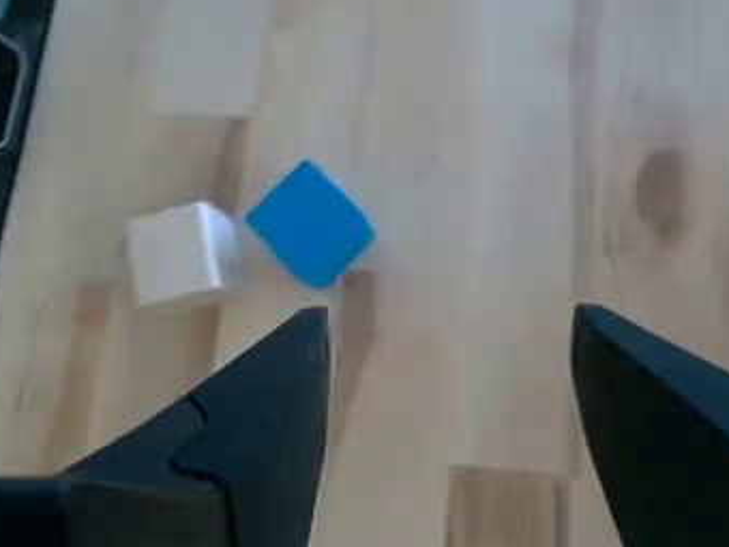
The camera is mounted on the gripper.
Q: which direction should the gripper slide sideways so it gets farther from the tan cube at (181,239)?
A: right
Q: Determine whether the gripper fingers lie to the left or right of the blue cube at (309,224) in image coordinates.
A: right
